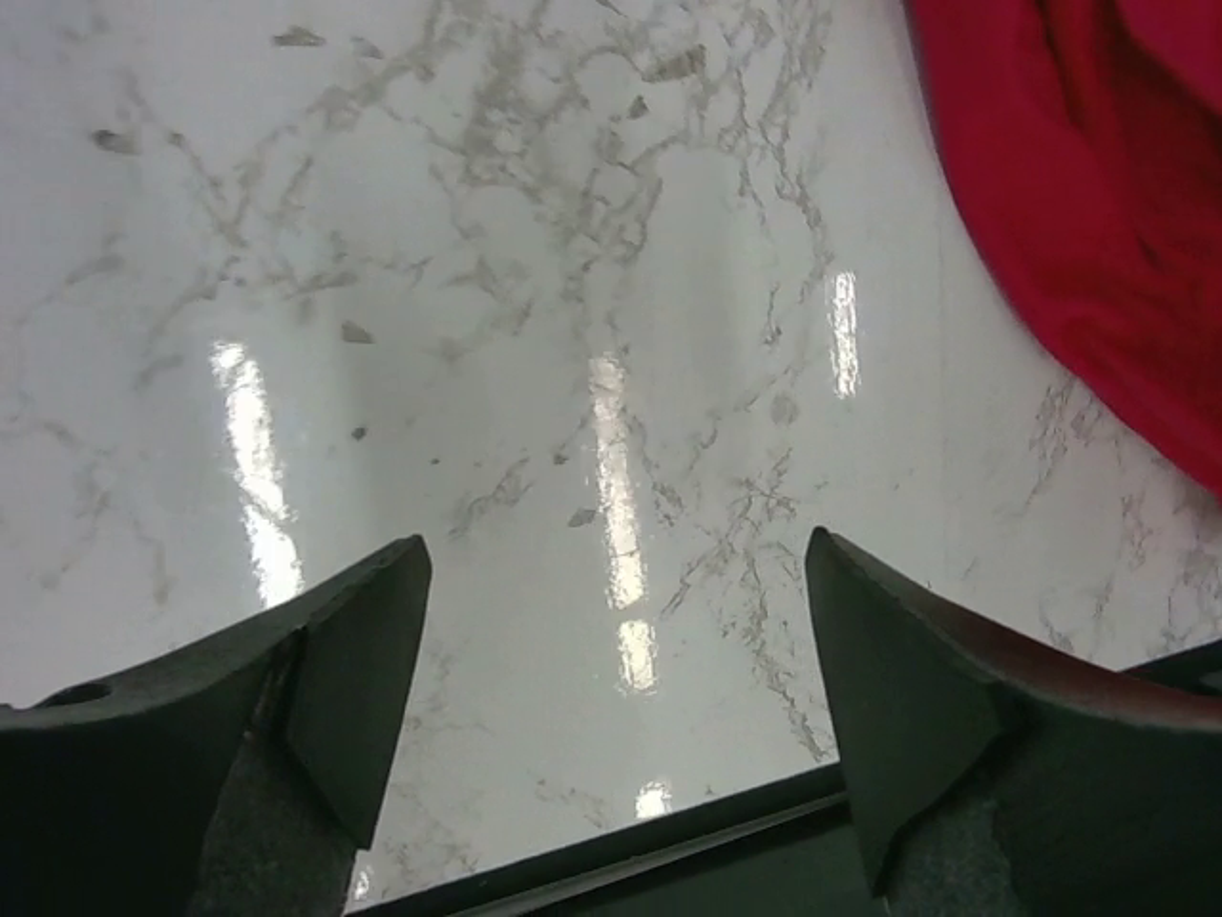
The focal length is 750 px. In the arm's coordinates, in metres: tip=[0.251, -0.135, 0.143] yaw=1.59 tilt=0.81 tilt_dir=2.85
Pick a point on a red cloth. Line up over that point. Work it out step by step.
Red cloth: pixel (1075, 106)
Spot straight below the gripper: (507, 472)
Error right in the picture ≈ 0.228 m
Error up in the picture ≈ 0.142 m
Picture right, in the arm's axes = (cos(yaw), sin(yaw)) = (cos(1.59), sin(1.59)) = (-0.019, 1.000)
Picture up, in the arm's axes = (-sin(yaw), cos(yaw)) = (-1.000, -0.019)
Move = error right · picture right + error up · picture up = 0.228 · (-0.019, 1.000) + 0.142 · (-1.000, -0.019) = (-0.146, 0.225) m
New position = tip + move = (0.251, -0.135) + (-0.146, 0.225) = (0.105, 0.090) m
Length of the move = √((-0.146)² + 0.225²) = 0.268 m
Already lined up (within 0.02 m)? 0.268 ≥ 0.02, so no
